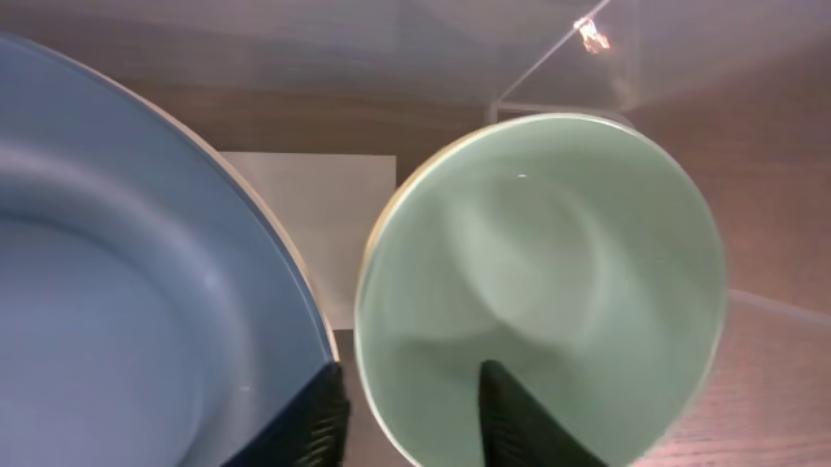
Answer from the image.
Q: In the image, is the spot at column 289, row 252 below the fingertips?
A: no
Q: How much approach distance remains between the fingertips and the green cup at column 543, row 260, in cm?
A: roughly 8.1 cm
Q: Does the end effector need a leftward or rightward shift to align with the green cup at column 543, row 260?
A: right
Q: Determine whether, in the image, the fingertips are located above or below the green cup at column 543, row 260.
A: below
